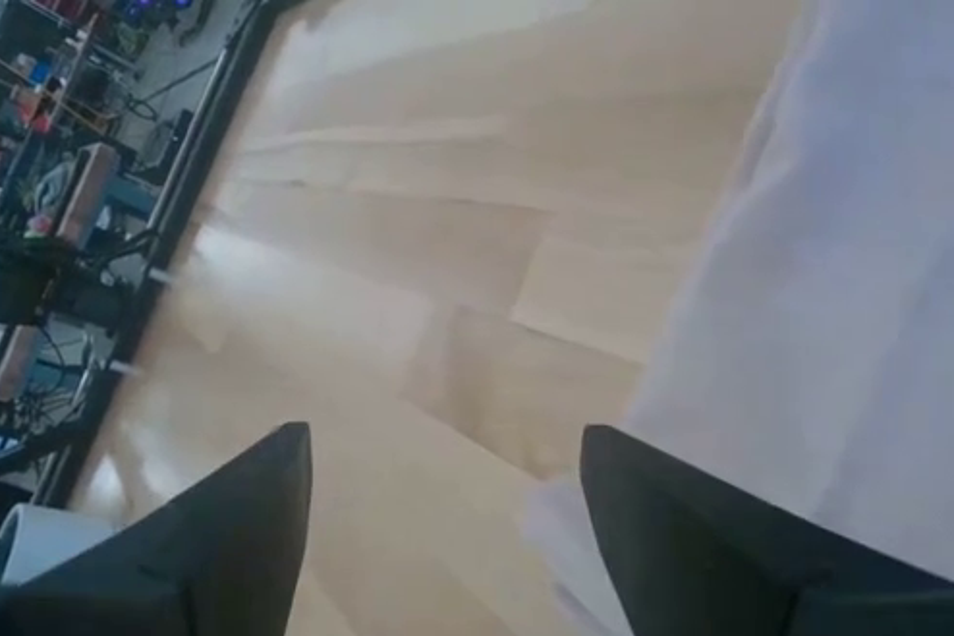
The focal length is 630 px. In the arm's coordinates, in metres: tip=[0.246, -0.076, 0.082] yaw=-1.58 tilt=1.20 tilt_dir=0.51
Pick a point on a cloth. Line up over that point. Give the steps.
Cloth: at (831, 389)
Spot straight below the gripper: (722, 540)
Gap right in the image ≈ 0.037 m
Gap up in the image ≈ 0.025 m
Image right, in the arm's axes = (cos(yaw), sin(yaw)) = (cos(-1.58), sin(-1.58)) = (-0.009, -1.000)
Image up, in the arm's axes = (-sin(yaw), cos(yaw)) = (1.000, -0.009)
Move = gap right · image right + gap up · image up = 0.037 · (-0.009, -1.000) + 0.025 · (1.000, -0.009) = (0.025, -0.037) m
Goal = tip + move = (0.246, -0.076) + (0.025, -0.037) = (0.271, -0.113) m
Distance to move = √(0.025² + (-0.037)²) = 0.045 m
Lined up before the move (within 0.02 m)? 0.045 ≥ 0.02, so no
